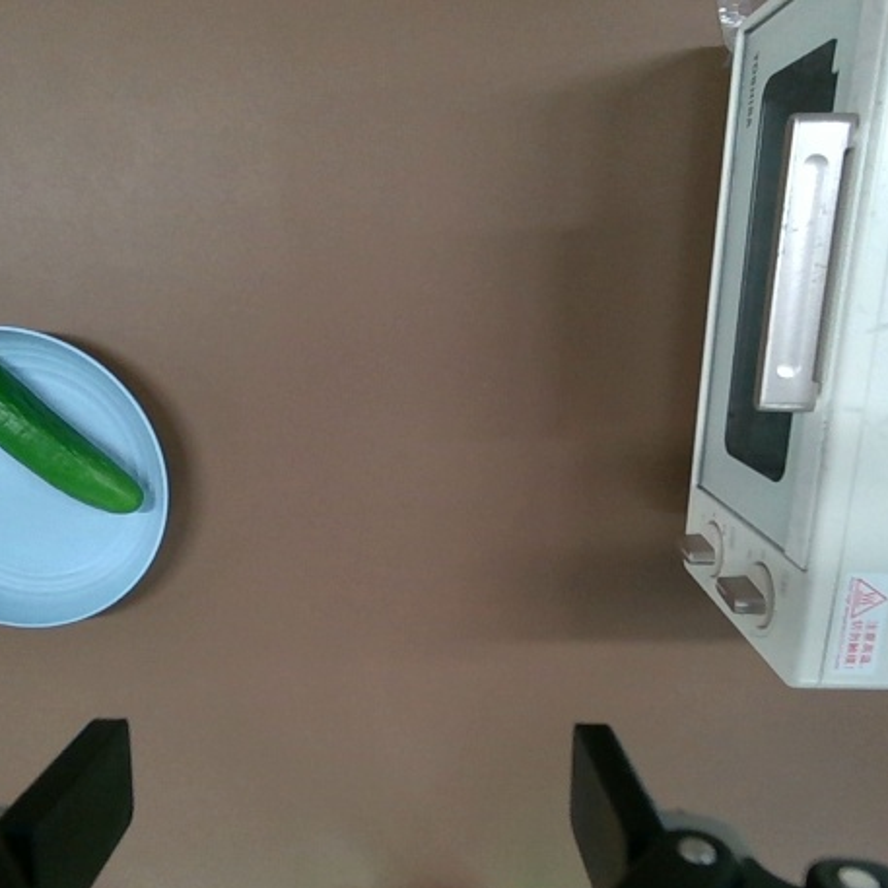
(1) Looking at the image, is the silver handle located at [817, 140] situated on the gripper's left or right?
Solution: right
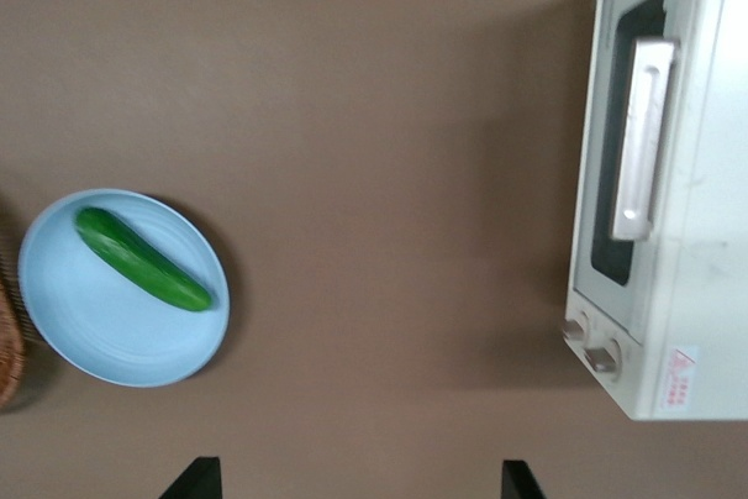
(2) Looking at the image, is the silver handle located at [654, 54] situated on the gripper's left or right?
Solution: right
